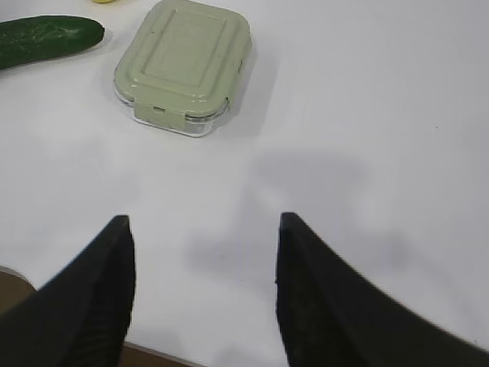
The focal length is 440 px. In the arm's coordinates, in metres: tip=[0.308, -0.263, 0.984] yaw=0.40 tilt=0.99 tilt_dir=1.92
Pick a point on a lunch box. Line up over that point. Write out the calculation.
Lunch box: at (185, 62)
Spot straight below the gripper: (172, 362)
Offset right in the image ≈ 0.002 m
Offset up in the image ≈ 0.231 m
Image right, in the arm's axes = (cos(yaw), sin(yaw)) = (cos(0.40), sin(0.40)) = (0.921, 0.389)
Image up, in the arm's axes = (-sin(yaw), cos(yaw)) = (-0.389, 0.921)
Move = offset right × image right + offset up × image up = 0.002 × (0.921, 0.389) + 0.231 × (-0.389, 0.921) = (-0.088, 0.214) m
Target = tip + move = (0.308, -0.263) + (-0.088, 0.214) = (0.220, -0.049) m
Length of the move = √((-0.088)² + 0.214²) = 0.231 m
Lined up before moving (within 0.02 m)? 0.231 ≥ 0.02, so no
